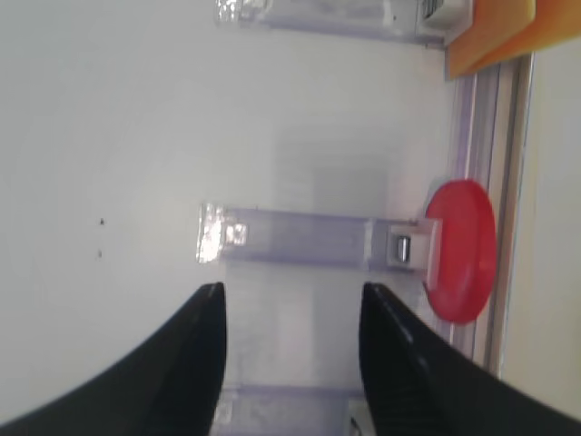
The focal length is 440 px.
Is a 0.4 m forward movement of the gripper going to undershoot the cheese with the fingertips?
A: Yes
B: No
B: No
Select left or right: which side of the hand is the spare tomato slice on in the photo?
A: right
B: left
A: right
If I jog the gripper right, will it be heading away from the cheese?
A: Yes
B: No
B: No
